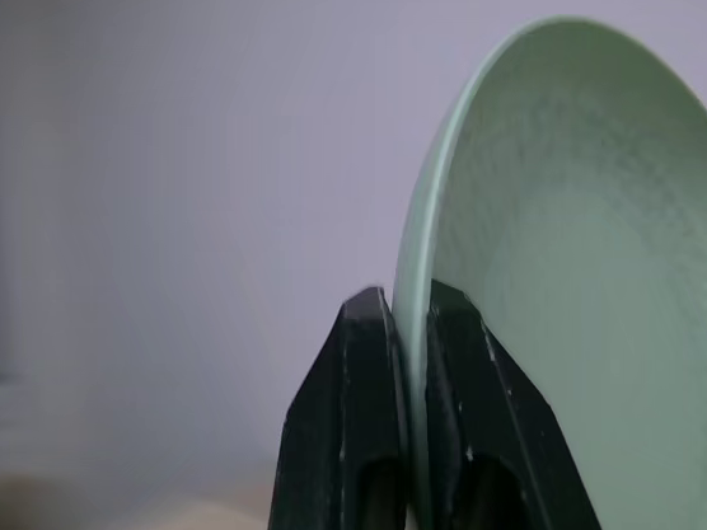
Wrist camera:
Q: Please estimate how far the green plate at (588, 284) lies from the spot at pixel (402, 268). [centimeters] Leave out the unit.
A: 9.0
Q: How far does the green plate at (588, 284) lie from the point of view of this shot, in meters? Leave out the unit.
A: 0.146
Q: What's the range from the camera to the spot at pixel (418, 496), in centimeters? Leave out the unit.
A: 6.6
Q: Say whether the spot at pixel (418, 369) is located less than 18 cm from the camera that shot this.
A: Yes.
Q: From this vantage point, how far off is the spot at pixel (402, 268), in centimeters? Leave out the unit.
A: 8.0
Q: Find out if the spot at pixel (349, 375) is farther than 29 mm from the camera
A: Yes.
